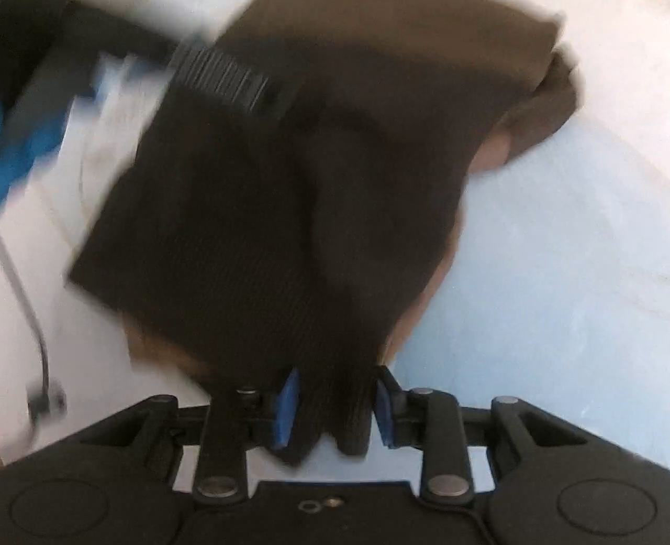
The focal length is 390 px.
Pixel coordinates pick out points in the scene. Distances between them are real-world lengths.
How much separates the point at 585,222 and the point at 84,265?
280 millimetres

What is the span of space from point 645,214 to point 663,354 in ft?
0.290

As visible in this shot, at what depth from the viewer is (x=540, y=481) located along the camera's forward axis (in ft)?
0.172

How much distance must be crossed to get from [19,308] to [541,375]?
1.143 feet

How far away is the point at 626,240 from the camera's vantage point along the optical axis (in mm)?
187

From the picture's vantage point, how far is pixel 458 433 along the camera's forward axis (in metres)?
0.073

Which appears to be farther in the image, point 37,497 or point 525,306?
point 525,306

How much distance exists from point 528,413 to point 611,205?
18.6cm

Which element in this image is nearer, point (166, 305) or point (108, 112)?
point (166, 305)

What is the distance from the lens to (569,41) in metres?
0.238

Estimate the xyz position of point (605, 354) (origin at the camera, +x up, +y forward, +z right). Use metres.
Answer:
(-0.044, 0.171, 0.146)

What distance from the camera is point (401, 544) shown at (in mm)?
44

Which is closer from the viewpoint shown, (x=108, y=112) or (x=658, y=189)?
(x=658, y=189)

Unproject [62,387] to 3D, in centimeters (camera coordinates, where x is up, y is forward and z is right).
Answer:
(-7.4, 20.2, -17.8)

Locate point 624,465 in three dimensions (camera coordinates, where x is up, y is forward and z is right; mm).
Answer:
(-35, 51, 53)

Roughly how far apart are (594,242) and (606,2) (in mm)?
297

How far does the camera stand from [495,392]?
17.5 centimetres

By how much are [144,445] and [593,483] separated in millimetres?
83

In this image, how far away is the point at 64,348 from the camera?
209 mm

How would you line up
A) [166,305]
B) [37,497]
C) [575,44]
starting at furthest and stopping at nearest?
[575,44] > [166,305] > [37,497]

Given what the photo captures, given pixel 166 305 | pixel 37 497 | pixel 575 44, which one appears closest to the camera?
pixel 37 497

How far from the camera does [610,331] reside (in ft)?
0.572

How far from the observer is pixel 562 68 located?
0.186m
